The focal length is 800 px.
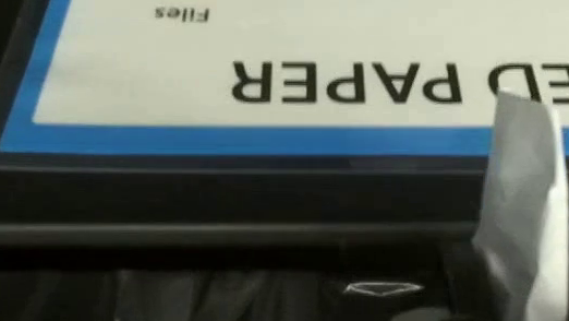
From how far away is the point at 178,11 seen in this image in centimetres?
26.3

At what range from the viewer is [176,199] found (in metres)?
0.211

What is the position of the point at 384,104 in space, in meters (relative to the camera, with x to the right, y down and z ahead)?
(0.029, -0.016, 0.233)

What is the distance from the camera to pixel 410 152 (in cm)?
22.0

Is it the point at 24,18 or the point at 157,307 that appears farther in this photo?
the point at 157,307

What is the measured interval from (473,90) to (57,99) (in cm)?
12.1

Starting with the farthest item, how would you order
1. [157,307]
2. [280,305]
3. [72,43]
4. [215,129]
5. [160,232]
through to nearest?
1. [280,305]
2. [157,307]
3. [72,43]
4. [215,129]
5. [160,232]

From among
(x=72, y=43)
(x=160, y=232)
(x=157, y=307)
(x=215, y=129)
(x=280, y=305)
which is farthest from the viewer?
(x=280, y=305)

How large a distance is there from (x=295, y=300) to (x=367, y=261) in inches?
15.96

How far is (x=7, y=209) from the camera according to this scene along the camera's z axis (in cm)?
21.1

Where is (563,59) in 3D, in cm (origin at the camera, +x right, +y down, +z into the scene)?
(8.7, -3.2, 24.5)

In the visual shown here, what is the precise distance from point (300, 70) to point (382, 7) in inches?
1.64

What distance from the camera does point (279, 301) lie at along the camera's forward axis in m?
0.608

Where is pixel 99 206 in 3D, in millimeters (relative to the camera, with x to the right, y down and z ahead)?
(-47, 12, 210)

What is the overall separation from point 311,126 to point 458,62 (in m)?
0.053

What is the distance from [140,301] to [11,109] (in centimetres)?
27.3

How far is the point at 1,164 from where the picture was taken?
0.220 metres

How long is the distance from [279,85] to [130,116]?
4.4cm

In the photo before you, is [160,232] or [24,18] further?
[24,18]

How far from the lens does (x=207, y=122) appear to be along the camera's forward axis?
22.9 cm

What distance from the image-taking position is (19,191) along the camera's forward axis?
21.4 cm

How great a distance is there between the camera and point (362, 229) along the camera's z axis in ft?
0.672
